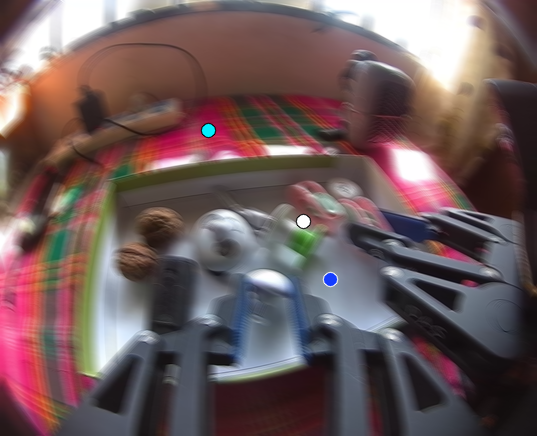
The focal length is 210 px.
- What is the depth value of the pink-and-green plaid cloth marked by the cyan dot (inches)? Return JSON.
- {"value_in": 10.1}
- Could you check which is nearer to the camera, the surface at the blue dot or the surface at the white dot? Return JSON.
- {"value": "surface at the blue dot"}
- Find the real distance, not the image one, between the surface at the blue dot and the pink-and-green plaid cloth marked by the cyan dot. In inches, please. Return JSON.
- {"value_in": 9.6}
